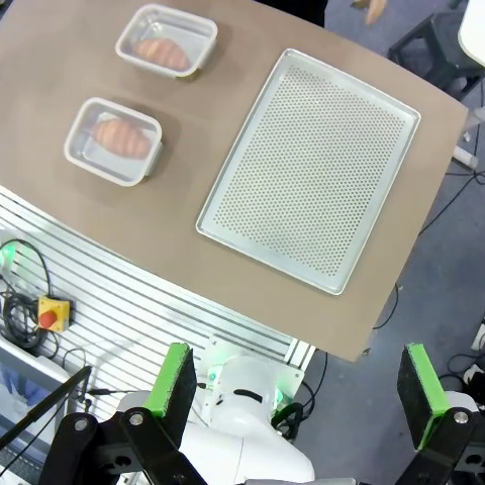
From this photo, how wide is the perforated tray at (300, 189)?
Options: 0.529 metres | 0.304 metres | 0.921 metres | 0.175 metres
0.304 metres
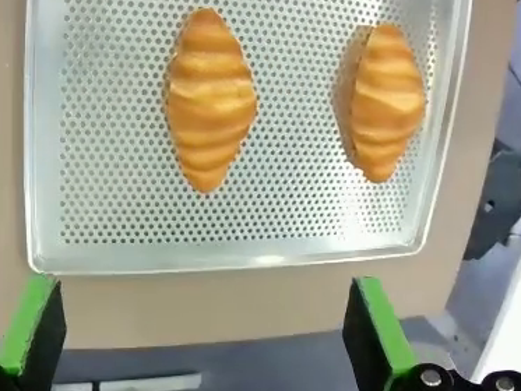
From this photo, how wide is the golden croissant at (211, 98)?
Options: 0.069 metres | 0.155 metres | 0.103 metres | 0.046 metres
0.069 metres
